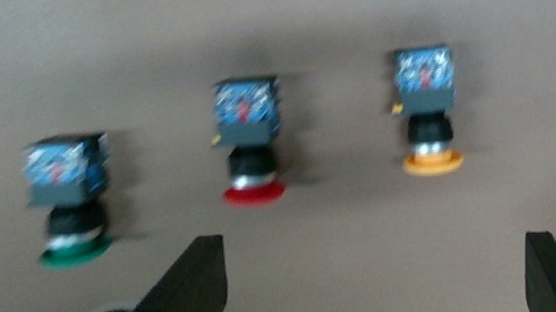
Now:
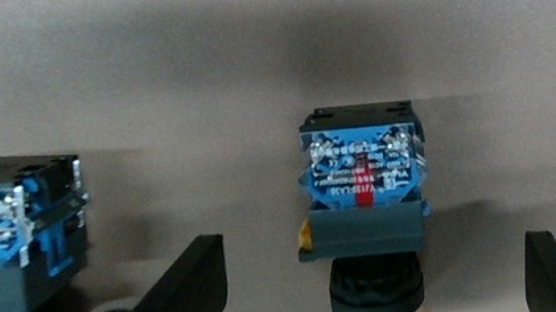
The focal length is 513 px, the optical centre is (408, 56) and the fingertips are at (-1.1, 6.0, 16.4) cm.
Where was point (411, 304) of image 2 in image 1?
[447, 135]
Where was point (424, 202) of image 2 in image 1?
[454, 91]
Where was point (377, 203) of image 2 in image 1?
[431, 86]
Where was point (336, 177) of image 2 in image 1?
[413, 74]
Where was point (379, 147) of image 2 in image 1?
[433, 59]
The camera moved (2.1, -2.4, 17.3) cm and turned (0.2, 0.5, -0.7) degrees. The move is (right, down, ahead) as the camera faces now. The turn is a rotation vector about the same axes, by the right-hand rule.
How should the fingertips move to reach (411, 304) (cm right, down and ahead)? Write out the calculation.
In image 1: (447, 135)
Lens distortion: small
Corrected for the turn = (447, 135) rotated by (-0.2, -0.5, 0.7) degrees = (442, 137)
Parallax in y = 137 − 304 = -167 px
Pixels from centre = 137 − 56 = 81 px
Depth = (focal length × move down − pixels from centre × move ahead) ÷ parallax = (513 × (-2.4) − 81 × 17.3) ÷ (-167) = (-1231.2 − 1401.3) ÷ (-167) = -2632.5 ÷ (-167) = 15.8 cm
Right of the camera = (x − centre x) × depth ÷ focal length = (411 − 408) × 15.8 ÷ 513 = 0.1 cm
Down from the camera = (y − centre y) × depth ÷ focal length = (304 − 56) × 15.8 ÷ 513 = 7.6 cm
From the fingertips = (right, down, depth) − fingertips = (0.1, 7.6, 15.8) − (-1.1, 6.0, 16.4) = (1.2, 1.6, -0.6) cm
Would the fingertips close on that exact spot? maybe
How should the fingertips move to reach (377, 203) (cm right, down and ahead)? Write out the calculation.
In image 1: (431, 86)
Lens distortion: small
Corrected for the turn = (431, 86) rotated by (-0.2, -0.5, 0.7) degrees = (426, 88)
Parallax in y = 88 − 203 = -115 px
Pixels from centre = 88 − 56 = 32 px
Depth = (focal length × move down − pixels from centre × move ahead) ÷ parallax = (513 × (-2.4) − 32 × 17.3) ÷ (-115) = (-1231.2 − 553.6) ÷ (-115) = -1784.8 ÷ (-115) = 15.5 cm
Right of the camera = (x − centre x) × depth ÷ focal length = (377 − 408) × 15.5 ÷ 513 = -0.9 cm
Down from the camera = (y − centre y) × depth ÷ focal length = (203 − 56) × 15.5 ÷ 513 = 4.4 cm
From the fingertips = (right, down, depth) − fingertips = (-0.9, 4.4, 15.5) − (-1.1, 6.0, 16.4) = (0.2, -1.6, -0.9) cm
Would the fingertips close on that exact spot? maybe
